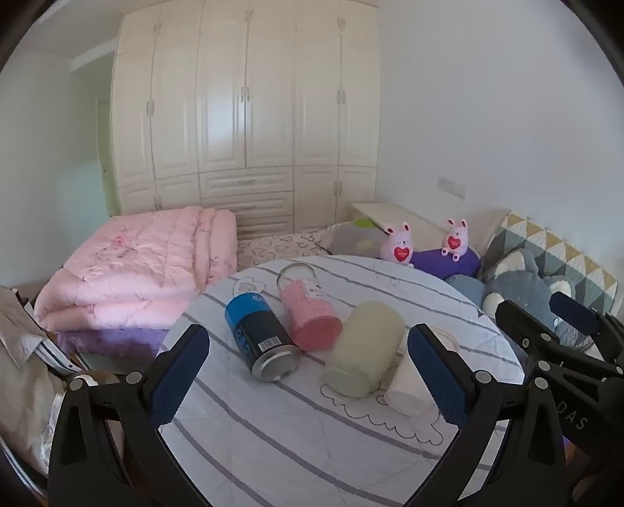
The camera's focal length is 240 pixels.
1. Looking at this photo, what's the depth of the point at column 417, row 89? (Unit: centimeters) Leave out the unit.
129.5
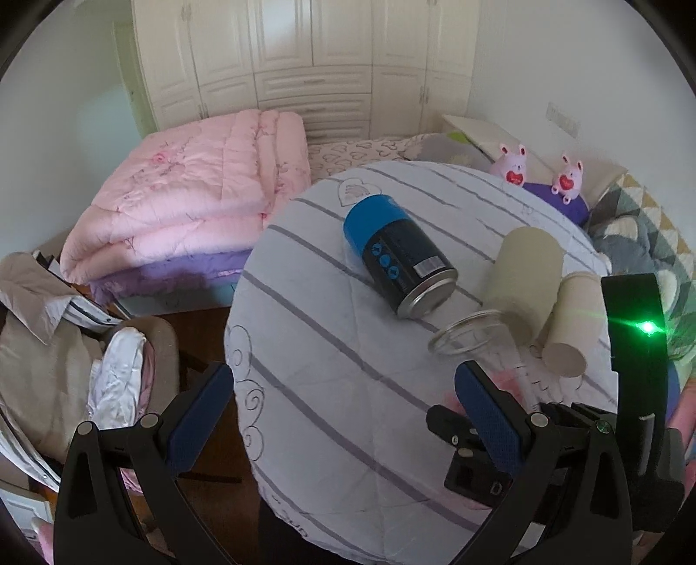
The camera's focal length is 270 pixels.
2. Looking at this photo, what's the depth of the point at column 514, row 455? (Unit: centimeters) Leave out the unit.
5.5
